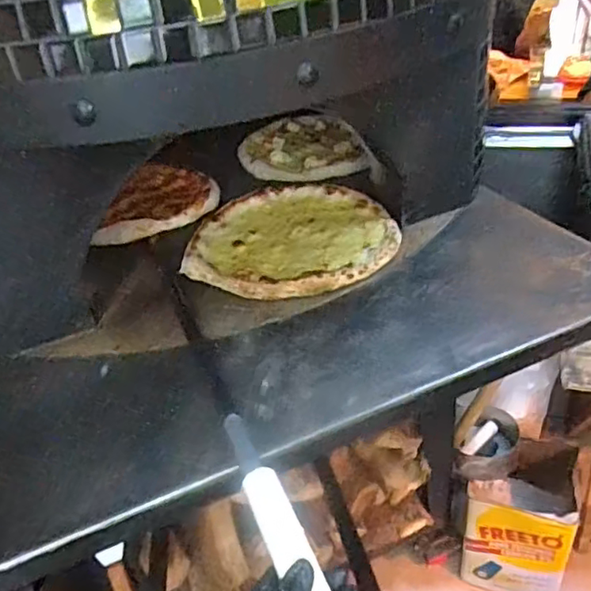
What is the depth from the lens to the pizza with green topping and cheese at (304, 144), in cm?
118.3
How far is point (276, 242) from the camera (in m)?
0.875
